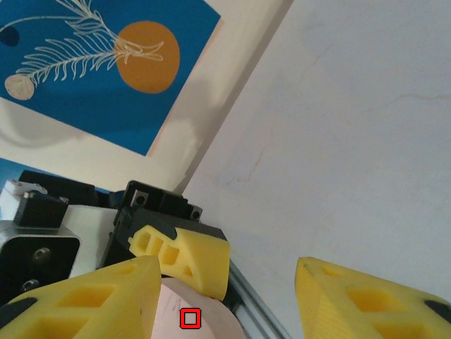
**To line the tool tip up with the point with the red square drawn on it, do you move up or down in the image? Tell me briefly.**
Go down to aim at the point with the red square drawn on it.

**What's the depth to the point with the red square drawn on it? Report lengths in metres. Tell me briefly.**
Roughly 0.113 meters from the viewpoint.

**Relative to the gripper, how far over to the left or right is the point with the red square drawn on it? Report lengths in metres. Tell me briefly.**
0.015 meters left, more or less.

